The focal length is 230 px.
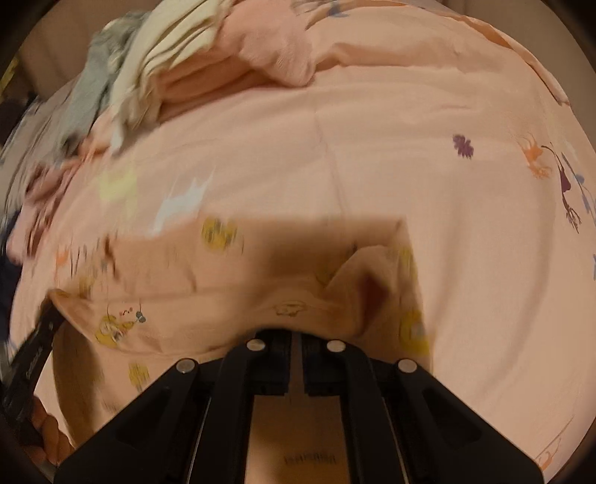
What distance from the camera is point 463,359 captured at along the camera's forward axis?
0.09m

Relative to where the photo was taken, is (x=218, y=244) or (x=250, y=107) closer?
(x=218, y=244)

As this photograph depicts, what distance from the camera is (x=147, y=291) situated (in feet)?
0.43

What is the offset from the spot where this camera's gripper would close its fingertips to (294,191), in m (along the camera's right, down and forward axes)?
(-0.004, -0.070, 0.017)

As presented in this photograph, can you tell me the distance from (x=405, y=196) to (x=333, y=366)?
0.11 meters

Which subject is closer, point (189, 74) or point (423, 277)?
point (423, 277)

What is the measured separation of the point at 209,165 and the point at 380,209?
5.24 inches

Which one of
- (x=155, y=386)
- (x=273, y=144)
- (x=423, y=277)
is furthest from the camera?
(x=273, y=144)

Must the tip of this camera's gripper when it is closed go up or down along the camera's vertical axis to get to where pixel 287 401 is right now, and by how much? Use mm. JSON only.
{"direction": "down", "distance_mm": 42}

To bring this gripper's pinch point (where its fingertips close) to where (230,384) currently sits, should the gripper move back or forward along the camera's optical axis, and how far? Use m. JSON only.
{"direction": "back", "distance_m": 0.071}

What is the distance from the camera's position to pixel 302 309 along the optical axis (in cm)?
10.1

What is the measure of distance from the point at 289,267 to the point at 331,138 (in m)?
0.10

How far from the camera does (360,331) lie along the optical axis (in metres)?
0.10

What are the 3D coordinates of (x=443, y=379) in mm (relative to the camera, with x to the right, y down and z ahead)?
(81, 76, 92)

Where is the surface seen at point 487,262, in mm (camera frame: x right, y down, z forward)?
(122, 13, 111)

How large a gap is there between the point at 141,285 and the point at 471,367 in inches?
8.74

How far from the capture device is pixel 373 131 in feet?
0.51

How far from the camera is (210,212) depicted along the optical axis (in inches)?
5.95

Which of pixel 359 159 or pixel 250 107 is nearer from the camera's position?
pixel 359 159

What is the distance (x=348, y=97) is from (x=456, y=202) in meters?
0.13

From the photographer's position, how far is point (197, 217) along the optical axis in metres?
0.15

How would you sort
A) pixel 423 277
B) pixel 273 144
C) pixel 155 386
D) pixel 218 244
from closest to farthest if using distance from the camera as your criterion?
pixel 155 386, pixel 423 277, pixel 218 244, pixel 273 144

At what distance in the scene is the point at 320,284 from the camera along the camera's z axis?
121 mm

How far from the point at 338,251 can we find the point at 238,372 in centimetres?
8.7

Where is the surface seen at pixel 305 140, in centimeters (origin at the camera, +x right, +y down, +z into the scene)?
(0.5, -7.7, 15.9)

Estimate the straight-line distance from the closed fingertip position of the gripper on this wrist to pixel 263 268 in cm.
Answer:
3.1

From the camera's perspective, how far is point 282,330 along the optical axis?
90mm
